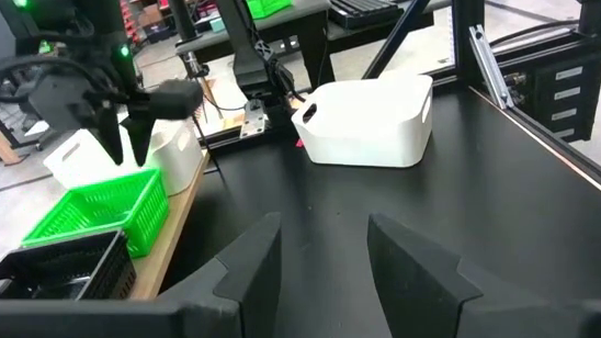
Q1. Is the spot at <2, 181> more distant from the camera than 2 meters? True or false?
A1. true

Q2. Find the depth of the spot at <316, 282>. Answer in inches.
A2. 15.3 inches from the camera.

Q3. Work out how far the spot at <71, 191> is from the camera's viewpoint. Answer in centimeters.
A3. 49.1 centimeters, roughly.

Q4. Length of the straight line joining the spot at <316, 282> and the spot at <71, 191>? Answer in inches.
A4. That's roughly 14.4 inches.

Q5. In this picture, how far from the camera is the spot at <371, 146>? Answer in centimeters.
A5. Close to 50.1 centimeters.

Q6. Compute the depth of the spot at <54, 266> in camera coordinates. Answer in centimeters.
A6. Estimated at 39.6 centimeters.

